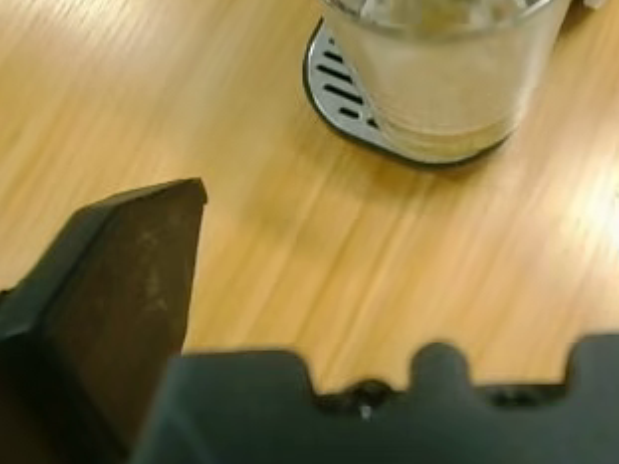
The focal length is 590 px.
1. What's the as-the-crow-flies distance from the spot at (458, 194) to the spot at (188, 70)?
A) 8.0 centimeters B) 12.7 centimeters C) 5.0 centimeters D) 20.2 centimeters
B)
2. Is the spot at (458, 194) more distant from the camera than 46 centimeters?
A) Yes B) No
B)
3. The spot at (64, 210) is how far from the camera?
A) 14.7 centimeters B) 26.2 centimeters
B)
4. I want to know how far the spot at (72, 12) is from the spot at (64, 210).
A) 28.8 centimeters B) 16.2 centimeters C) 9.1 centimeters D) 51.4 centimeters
C)
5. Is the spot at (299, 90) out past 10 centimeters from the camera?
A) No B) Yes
B)
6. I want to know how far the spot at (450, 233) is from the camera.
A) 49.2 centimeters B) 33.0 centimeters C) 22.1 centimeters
C)
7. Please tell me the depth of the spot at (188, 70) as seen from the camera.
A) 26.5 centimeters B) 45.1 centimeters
A)
